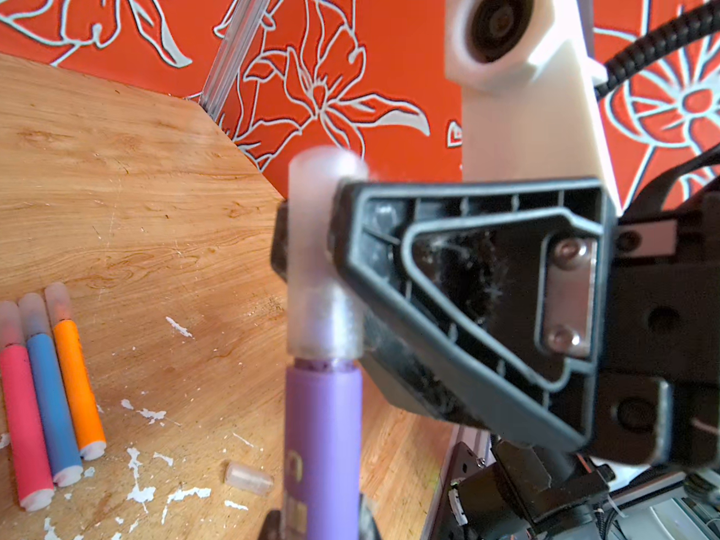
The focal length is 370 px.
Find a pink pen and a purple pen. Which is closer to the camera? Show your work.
Pink pen: pixel (25, 423), depth ≈ 21.8 cm
Purple pen: pixel (325, 423), depth ≈ 6.5 cm
Comparison: 6.5 < 21.8
Answer: purple pen
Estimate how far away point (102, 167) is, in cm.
42.8
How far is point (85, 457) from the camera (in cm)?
23.1
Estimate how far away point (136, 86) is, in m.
0.644
